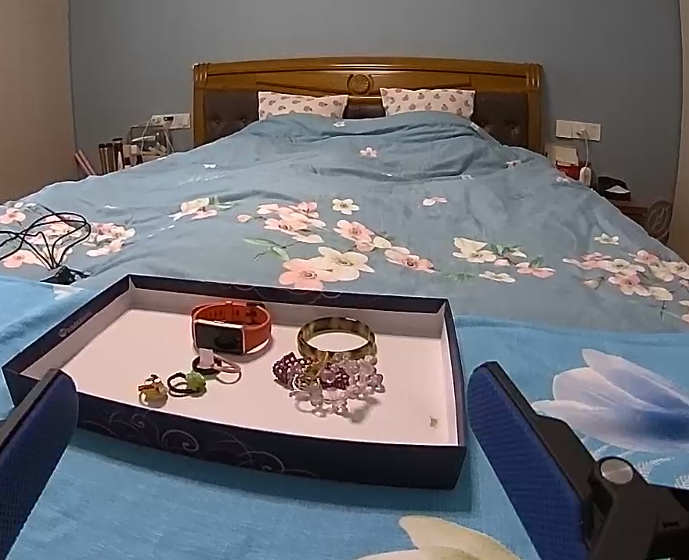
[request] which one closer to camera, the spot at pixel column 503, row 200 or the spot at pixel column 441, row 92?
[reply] The spot at pixel column 503, row 200.
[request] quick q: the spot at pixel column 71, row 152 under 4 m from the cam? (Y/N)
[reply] Y.
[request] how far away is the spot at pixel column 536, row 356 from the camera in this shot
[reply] 0.4 m.
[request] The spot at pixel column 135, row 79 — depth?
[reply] 2.5 m.
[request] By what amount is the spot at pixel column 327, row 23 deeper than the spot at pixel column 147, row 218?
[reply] 1.2 m.
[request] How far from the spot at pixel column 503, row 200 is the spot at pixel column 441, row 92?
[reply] 1.0 m.
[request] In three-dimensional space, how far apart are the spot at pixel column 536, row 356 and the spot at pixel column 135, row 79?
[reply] 2.8 m.
